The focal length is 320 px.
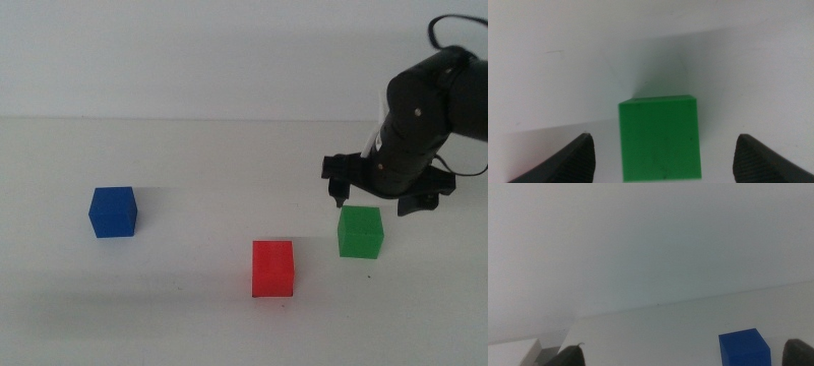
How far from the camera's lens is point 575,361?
110 mm

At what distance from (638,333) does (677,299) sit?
0.12 m

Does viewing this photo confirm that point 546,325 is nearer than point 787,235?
No

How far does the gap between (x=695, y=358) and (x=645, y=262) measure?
0.23m

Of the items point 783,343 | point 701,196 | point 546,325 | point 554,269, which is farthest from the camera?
point 546,325

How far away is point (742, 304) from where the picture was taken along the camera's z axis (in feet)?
1.94

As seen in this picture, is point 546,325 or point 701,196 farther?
point 546,325

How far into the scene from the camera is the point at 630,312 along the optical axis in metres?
0.65

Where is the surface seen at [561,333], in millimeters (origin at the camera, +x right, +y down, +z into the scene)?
(-184, 123, 684)

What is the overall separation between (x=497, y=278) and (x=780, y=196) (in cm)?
55.1

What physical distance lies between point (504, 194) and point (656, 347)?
375 millimetres

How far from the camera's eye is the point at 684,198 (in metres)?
0.58

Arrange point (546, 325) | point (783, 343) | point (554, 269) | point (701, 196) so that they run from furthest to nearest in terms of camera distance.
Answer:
point (546, 325) > point (554, 269) > point (701, 196) > point (783, 343)

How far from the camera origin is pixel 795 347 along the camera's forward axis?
103mm

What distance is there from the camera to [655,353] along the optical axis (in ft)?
1.63

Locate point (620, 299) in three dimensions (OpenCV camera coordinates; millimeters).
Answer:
(-60, 50, 653)

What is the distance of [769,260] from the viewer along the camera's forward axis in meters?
0.61

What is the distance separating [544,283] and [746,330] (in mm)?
411

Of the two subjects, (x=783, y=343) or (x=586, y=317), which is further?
(x=586, y=317)

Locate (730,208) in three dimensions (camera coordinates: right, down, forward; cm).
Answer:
(14.4, -12.0, 58.2)

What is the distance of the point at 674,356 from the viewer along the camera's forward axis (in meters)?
0.48

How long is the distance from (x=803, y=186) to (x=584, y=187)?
386 mm

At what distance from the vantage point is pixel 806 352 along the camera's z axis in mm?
99
